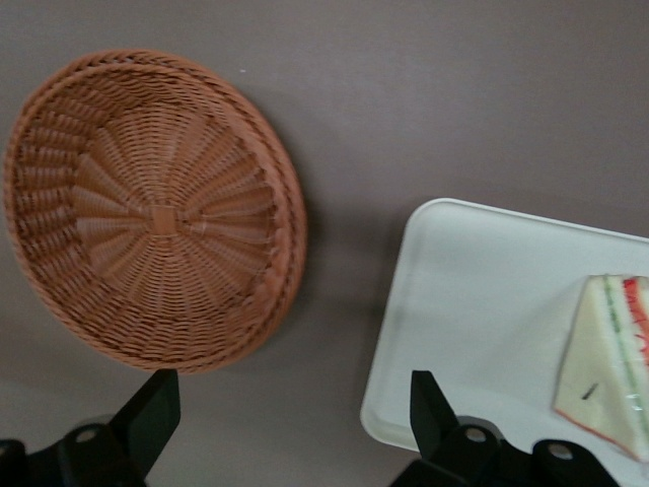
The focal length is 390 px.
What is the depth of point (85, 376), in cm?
47.1
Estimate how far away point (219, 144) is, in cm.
36.4
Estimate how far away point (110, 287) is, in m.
0.42
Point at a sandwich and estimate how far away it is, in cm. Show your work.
Pixel: (608, 365)
Edges: (600, 276), (600, 436)
Size in the image = 436 - 276 = 160 px
True size ≈ 14.0 cm
Depth = focal length · true size / size in the image = 390 · 14.0 / 160 = 34.1 cm
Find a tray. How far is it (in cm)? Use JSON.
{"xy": [477, 325], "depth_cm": 38.0}
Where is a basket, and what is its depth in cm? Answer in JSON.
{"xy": [153, 212], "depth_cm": 38.9}
